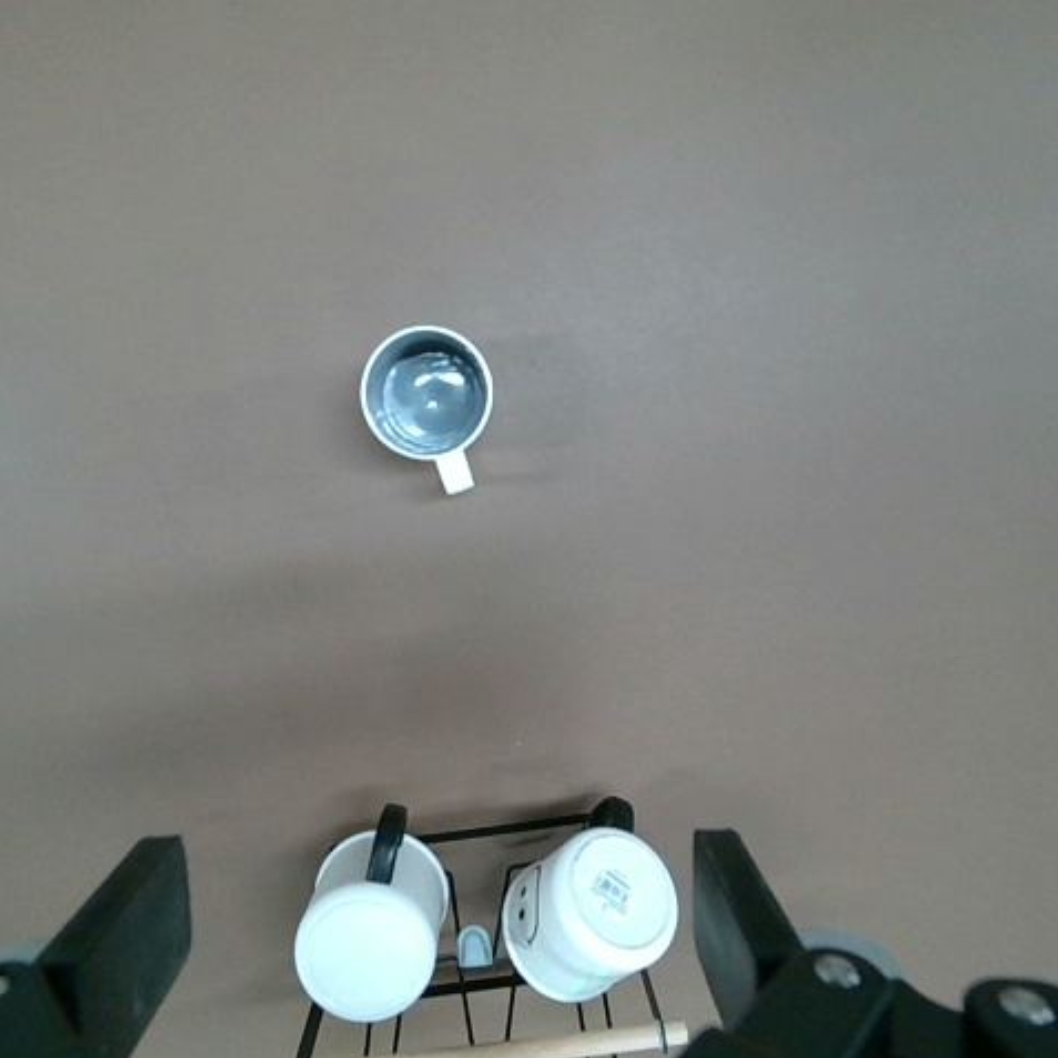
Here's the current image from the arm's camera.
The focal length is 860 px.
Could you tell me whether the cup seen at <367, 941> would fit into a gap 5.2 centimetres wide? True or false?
false
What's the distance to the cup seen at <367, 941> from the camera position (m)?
0.515 metres or so.
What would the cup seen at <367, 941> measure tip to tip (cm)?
My estimate is 11.6 centimetres.
